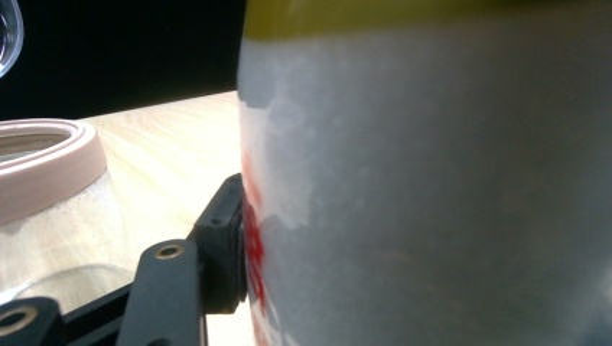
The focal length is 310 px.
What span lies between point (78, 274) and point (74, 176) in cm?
4.2

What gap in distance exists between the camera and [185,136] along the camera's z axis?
1.327 ft

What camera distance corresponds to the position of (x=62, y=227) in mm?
119

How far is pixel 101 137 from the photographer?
1.338 feet

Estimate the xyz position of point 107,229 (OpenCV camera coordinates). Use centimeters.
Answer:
(-8.8, 2.5, 13.8)

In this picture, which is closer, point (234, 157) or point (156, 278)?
point (156, 278)

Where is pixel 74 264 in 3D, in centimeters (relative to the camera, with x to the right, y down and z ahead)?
(-9.4, 3.7, 12.6)

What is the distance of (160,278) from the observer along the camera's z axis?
0.208 ft

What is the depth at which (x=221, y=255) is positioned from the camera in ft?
0.25

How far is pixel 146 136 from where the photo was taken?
0.41 meters

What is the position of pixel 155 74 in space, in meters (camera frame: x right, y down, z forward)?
(-0.276, -0.182, 0.574)

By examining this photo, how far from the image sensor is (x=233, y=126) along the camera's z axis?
1.430 feet

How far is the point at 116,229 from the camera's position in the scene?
14.5cm

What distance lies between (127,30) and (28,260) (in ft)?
1.75

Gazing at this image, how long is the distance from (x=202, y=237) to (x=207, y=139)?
335mm

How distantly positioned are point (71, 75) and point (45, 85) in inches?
1.56

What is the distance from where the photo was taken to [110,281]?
0.14 meters

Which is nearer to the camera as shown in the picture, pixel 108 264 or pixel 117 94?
pixel 108 264

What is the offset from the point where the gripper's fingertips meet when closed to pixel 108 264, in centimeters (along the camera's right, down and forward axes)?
(-9.7, 3.5, 2.7)

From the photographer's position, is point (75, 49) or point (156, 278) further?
point (75, 49)

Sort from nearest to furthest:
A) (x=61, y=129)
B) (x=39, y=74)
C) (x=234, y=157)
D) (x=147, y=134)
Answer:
(x=61, y=129) → (x=234, y=157) → (x=147, y=134) → (x=39, y=74)

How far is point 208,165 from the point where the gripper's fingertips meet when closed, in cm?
23.8

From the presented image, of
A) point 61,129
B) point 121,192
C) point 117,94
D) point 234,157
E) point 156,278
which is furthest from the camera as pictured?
point 117,94

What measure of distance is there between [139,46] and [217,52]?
139mm

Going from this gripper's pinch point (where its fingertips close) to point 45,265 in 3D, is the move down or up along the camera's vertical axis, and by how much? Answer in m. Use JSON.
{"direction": "down", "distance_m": 0.029}

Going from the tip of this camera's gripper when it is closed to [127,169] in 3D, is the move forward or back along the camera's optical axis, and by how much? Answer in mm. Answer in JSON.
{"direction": "forward", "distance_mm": 208}

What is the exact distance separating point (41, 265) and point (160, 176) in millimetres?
191
